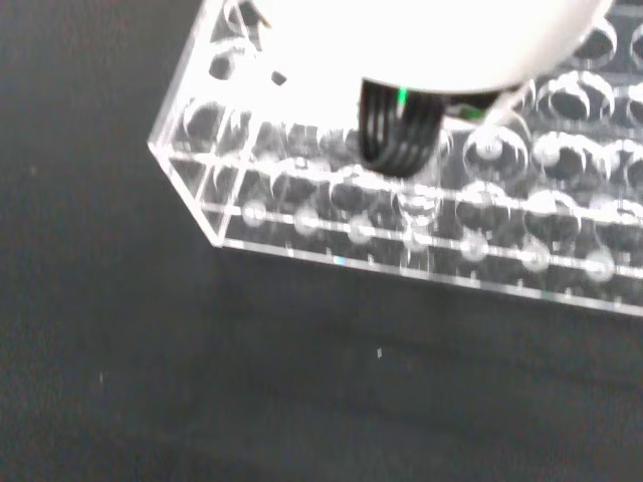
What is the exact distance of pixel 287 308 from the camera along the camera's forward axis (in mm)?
255

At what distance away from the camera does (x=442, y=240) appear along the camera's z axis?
0.844 ft

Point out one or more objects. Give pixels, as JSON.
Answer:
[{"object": "clear test tube", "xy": [414, 215]}, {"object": "clear rack", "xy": [332, 226]}]

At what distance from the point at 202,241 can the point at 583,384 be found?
165 millimetres

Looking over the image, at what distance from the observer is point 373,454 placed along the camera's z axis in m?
0.226

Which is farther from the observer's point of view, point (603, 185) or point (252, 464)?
point (603, 185)

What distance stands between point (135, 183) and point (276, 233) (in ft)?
0.247

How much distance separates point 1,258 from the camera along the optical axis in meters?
0.279

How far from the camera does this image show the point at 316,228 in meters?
0.268

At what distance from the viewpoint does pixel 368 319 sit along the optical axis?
24.9cm

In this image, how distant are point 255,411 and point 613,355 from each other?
137mm

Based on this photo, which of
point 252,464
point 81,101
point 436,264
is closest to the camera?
point 252,464

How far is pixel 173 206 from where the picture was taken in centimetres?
28.2

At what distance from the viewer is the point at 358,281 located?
257mm

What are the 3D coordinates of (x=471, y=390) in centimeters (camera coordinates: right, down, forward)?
(5.6, 5.6, 23.3)

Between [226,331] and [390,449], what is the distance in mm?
80

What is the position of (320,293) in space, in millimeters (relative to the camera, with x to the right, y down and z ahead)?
(-1, 22, 256)

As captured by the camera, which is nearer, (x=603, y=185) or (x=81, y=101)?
(x=603, y=185)
